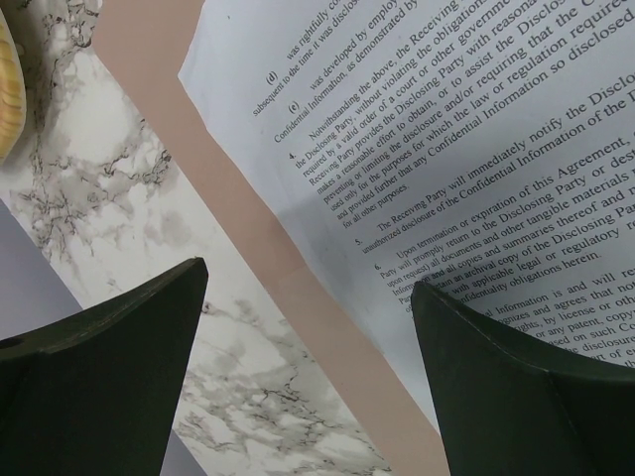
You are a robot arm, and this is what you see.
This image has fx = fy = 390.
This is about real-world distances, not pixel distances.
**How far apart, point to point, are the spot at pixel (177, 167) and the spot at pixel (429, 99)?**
Around 13.3 cm

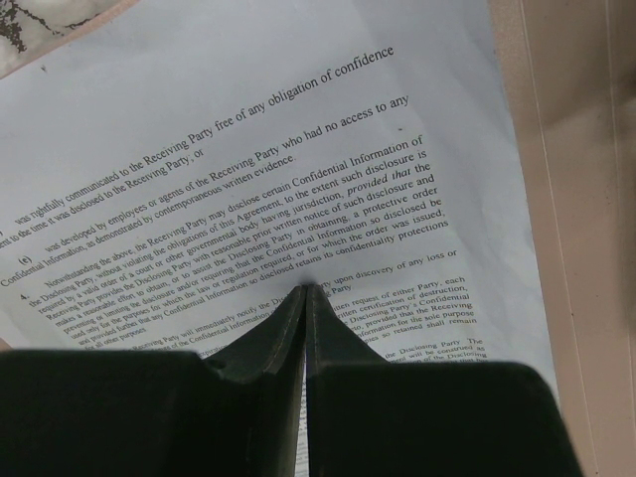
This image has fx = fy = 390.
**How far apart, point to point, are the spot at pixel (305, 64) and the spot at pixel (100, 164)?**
Around 7.4 cm

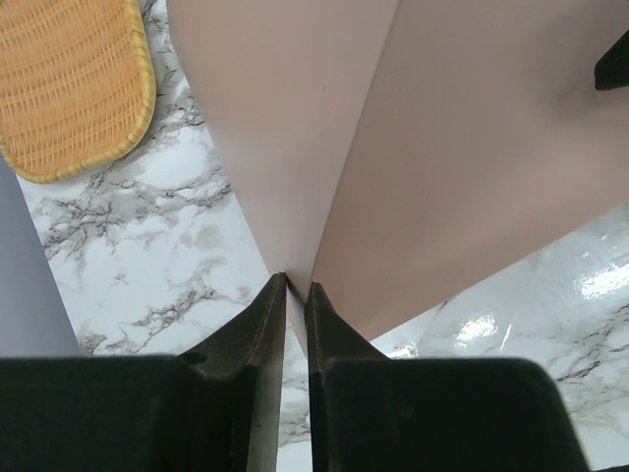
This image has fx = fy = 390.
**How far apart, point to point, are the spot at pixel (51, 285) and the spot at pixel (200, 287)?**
Around 19.7 cm

